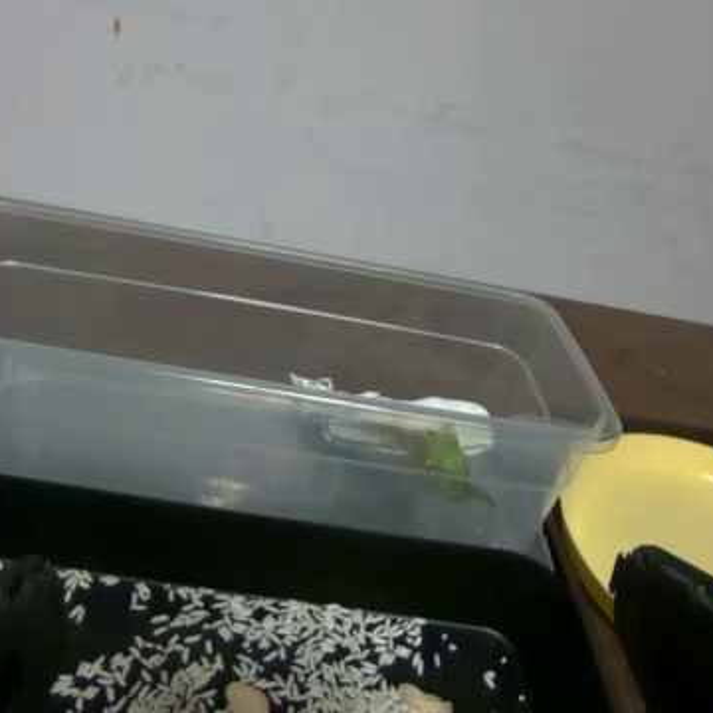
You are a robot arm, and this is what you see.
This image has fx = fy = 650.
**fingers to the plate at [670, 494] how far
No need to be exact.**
36 cm

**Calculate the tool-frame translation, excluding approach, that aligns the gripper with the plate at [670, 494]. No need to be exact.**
right: 20 cm / down: 17 cm

